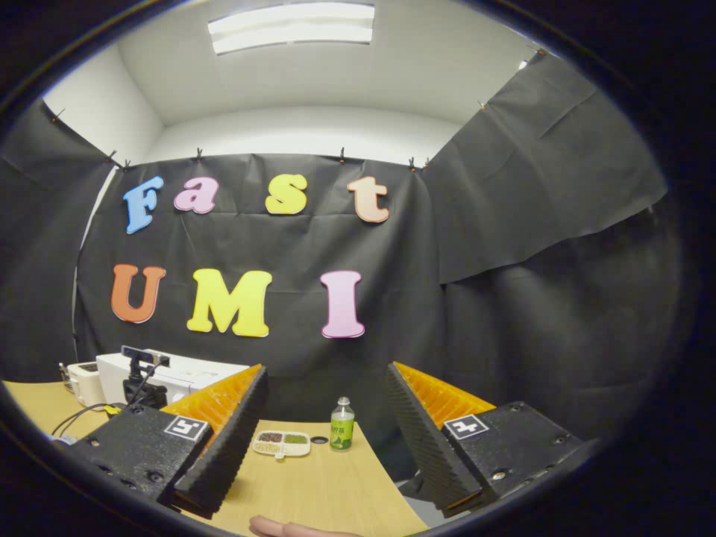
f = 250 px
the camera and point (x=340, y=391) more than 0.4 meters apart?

yes

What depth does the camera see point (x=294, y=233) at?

Its depth is about 1.012 meters.

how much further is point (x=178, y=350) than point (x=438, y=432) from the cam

Point (x=178, y=350) is farther by 0.662 meters.

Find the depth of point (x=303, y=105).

I'd say 1.675 meters.

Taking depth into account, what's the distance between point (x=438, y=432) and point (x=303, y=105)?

That's roughly 2.444 meters.

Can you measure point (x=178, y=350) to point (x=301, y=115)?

I'd say 2.079 meters.

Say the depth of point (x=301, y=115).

About 1.592 meters.

